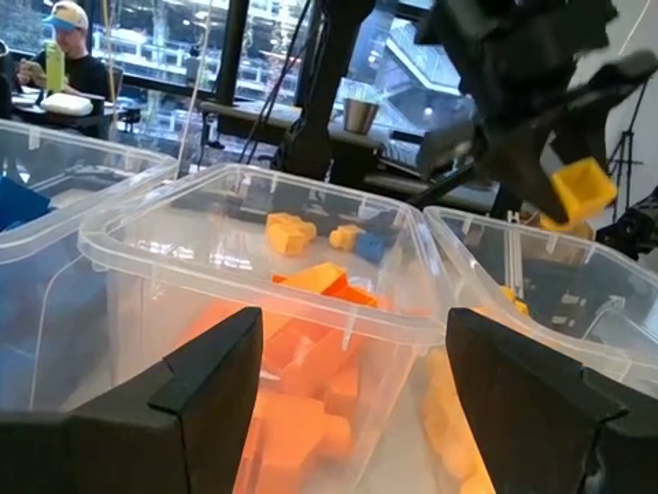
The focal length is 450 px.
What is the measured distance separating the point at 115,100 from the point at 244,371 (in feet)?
8.504

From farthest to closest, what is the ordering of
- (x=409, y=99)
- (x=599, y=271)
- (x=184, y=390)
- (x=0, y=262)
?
(x=409, y=99) > (x=599, y=271) > (x=0, y=262) > (x=184, y=390)

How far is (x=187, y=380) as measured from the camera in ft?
0.219

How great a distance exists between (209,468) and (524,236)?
0.426 metres

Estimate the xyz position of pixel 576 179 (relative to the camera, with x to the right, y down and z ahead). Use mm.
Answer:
(181, -50, 336)

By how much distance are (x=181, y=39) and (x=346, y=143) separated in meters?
2.794

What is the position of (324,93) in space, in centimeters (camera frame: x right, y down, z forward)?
(-0.8, -23.4, 68.1)

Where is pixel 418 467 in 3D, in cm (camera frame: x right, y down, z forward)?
(6.2, 15.3, 30.9)

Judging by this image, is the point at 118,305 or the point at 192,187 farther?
the point at 192,187

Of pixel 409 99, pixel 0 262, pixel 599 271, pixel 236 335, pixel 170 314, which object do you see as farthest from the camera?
pixel 409 99

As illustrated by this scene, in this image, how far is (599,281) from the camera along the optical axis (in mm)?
431

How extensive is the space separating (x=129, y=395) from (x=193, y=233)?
298mm

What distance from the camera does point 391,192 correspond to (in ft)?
3.514

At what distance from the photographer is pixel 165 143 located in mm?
3242

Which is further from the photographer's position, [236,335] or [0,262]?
[0,262]

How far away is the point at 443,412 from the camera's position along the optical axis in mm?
339

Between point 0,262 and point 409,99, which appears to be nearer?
point 0,262

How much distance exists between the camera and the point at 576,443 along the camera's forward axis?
6.2cm

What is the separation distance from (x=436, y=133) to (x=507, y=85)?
63 millimetres

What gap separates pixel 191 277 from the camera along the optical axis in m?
0.193

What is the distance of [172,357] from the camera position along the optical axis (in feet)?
0.248

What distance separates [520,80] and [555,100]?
0.038 metres

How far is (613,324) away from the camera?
1.343 feet
